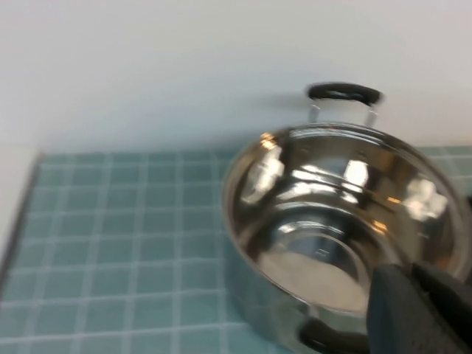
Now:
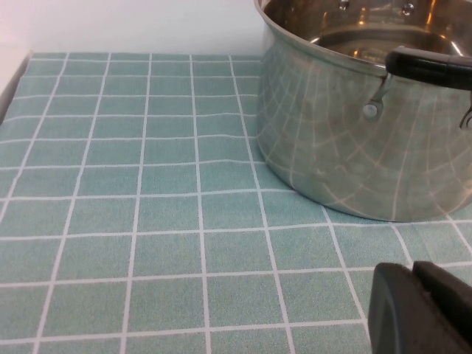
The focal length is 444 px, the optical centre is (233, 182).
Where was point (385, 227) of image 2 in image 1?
out of view
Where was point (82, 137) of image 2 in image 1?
[84, 263]
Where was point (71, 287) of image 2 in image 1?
out of view
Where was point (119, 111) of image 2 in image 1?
[115, 230]
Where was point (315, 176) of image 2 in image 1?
[262, 328]
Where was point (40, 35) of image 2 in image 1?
[48, 137]
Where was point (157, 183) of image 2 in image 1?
[142, 316]
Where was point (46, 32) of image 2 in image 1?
[53, 135]
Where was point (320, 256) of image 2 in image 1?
out of view
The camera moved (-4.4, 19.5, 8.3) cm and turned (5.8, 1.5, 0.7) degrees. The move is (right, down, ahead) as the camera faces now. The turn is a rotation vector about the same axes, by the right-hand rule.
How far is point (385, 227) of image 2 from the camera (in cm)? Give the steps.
Same point in image 1: out of view, so can't triangulate
Depth ≈ 35.1 cm
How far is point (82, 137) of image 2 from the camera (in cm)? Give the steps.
Same point in image 1: (84, 263)
Lens distortion: small
Without the rotation = (84, 263) rotated by (-5.8, -1.5, -0.7) degrees = (68, 313)
Disparity in y = 313 - 137 = 176 px
Pixels from centre = 313 - 182 = 131 px
Depth = (focal length × move down - pixels from centre × move ahead) / disparity = (444 × 19.5 - 131 × 8.3) / 176 = (8658 - 1087.3) / 176 = 7570.7 / 176 = 43.0 cm
